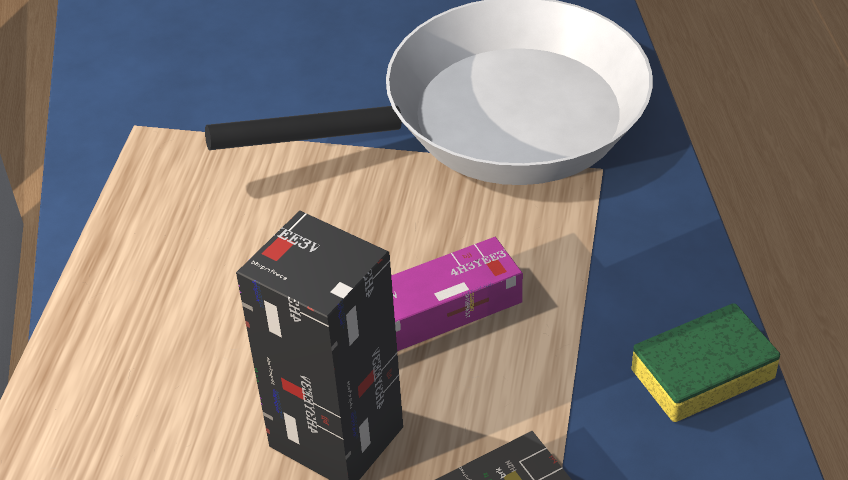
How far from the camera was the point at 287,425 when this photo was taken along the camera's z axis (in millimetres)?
1032

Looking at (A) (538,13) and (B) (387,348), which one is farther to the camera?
(A) (538,13)

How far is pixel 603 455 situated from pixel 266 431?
24.8 cm

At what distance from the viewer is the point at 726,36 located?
106.63 inches

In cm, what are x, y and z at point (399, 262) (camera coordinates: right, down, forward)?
(-2.0, 1.9, 120.1)

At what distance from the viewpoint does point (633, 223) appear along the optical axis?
1224 millimetres

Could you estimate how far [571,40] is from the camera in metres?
1.374

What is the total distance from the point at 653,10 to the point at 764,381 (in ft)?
5.833

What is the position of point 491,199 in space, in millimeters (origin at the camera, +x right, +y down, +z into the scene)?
(59, -35, 1250)

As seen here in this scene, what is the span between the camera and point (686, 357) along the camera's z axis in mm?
1081

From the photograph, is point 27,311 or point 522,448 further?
point 27,311

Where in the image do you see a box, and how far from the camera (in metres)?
[323,346], 0.931 metres

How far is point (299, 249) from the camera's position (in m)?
0.948

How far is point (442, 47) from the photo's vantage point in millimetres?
1369

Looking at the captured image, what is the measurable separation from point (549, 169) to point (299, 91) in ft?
0.905

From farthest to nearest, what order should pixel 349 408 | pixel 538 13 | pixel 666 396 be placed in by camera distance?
pixel 538 13 > pixel 666 396 > pixel 349 408

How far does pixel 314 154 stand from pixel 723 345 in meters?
0.419

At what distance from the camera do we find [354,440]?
1012 mm
